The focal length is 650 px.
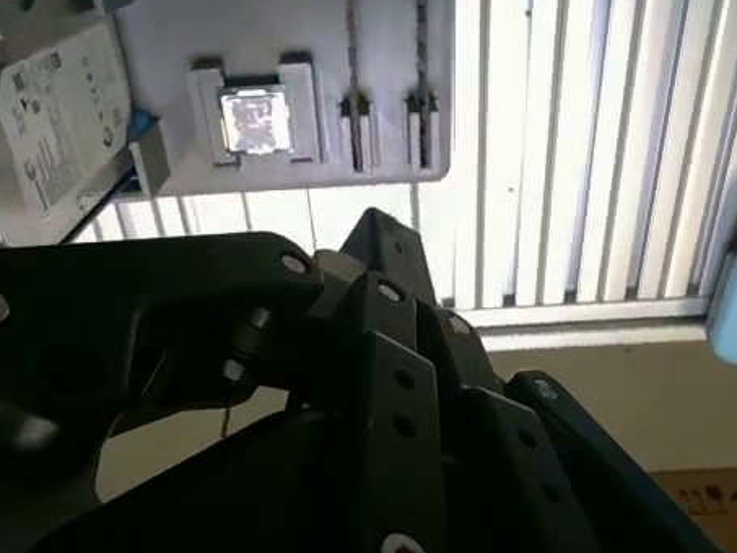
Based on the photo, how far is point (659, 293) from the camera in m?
0.42

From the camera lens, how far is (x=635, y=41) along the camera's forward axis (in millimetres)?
339

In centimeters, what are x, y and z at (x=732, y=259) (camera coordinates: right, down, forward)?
(22.0, -1.0, 38.7)

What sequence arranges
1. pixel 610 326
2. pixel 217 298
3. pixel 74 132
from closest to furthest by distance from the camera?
pixel 217 298, pixel 74 132, pixel 610 326

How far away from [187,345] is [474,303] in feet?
1.11

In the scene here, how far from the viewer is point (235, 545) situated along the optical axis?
0.214ft

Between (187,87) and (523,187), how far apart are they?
19.8cm

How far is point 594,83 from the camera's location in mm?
349

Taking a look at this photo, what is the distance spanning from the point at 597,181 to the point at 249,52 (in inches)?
8.32

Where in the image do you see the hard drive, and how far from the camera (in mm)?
[21,106], 242 mm

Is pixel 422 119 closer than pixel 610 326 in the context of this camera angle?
Yes

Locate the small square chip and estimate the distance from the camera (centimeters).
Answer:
(252, 122), 33.9 centimeters

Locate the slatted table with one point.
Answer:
(575, 74)

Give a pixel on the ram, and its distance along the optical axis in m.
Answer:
(350, 33), 0.325 m

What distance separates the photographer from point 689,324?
430 mm

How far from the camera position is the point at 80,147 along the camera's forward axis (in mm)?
283

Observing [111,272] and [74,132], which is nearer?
[111,272]

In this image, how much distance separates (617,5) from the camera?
1.074ft

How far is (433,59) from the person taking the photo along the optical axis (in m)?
0.33

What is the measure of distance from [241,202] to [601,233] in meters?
0.22

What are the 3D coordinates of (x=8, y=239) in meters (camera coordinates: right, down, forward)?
(-0.132, -0.013, 0.234)
